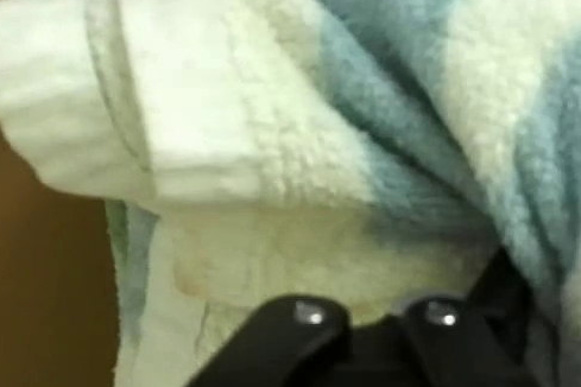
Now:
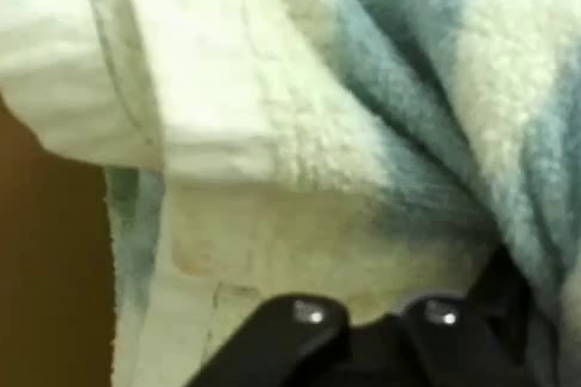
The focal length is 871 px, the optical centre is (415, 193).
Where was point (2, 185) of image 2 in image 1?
[17, 207]
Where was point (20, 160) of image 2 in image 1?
[32, 181]
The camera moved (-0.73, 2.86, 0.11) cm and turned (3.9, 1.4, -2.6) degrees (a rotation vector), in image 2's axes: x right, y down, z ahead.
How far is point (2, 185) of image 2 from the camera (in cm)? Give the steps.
Same point in image 1: (17, 207)
Lens distortion: small
With the camera's turn undone = (17, 207) rotated by (-3.9, -1.4, 2.6) degrees = (-12, 248)
Parallax in y = 248 - 185 = 63 px
Pixels from centre = 248 - 193 = 55 px
Depth = (focal length * move down - pixels from centre * move ahead) / parallax = (871 * 2.86 - 55 * 0.11) / 63 = (2491.06 - 6.05) / 63 = 2485.01 / 63 = 39.4 cm
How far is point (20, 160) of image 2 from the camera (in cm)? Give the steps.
Same point in image 1: (32, 181)
Lens distortion: small
With the camera's turn undone = (32, 181) rotated by (-3.9, -1.4, 2.6) degrees = (6, 222)
Parallax in y = 222 - 160 = 62 px
Pixels from centre = 222 - 193 = 29 px
Depth = (focal length * move down - pixels from centre * move ahead) / parallax = (871 * 2.86 - 29 * 0.11) / 62 = (2491.06 - 3.19) / 62 = 2487.87 / 62 = 40.1 cm
